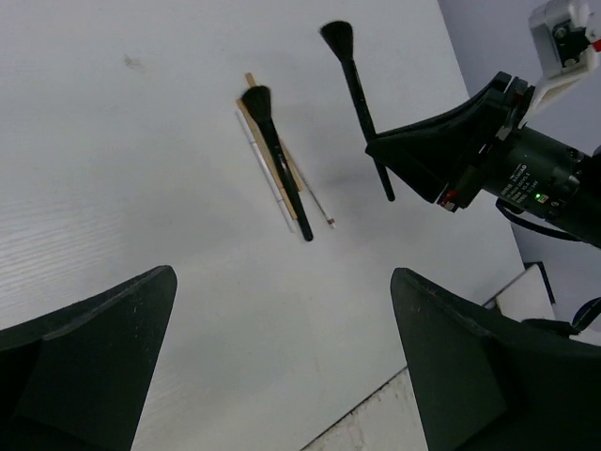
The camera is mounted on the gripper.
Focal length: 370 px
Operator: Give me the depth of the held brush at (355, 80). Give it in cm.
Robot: 32.3
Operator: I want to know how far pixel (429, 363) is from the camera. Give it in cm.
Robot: 10.6
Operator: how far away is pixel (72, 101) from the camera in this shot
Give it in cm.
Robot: 32.5
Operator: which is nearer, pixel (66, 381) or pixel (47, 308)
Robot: pixel (66, 381)
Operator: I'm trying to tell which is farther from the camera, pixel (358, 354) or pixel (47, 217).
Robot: pixel (358, 354)
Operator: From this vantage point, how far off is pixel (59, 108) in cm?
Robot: 31.8
